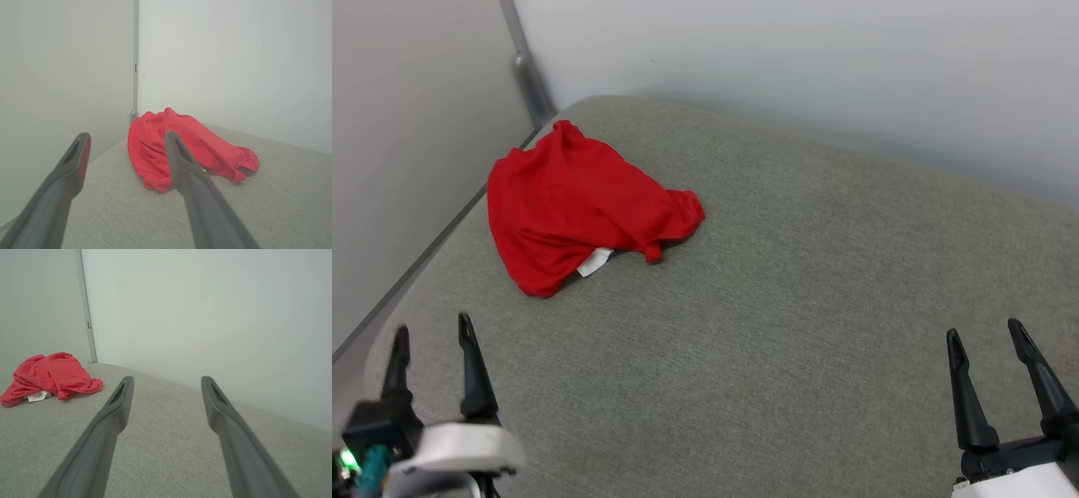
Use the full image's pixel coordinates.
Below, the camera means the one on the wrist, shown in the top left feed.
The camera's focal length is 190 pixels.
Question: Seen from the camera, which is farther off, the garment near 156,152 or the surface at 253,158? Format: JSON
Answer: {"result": "surface at 253,158"}

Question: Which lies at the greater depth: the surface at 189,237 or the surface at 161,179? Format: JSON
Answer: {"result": "surface at 161,179"}

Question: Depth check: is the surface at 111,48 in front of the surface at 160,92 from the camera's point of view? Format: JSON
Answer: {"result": true}

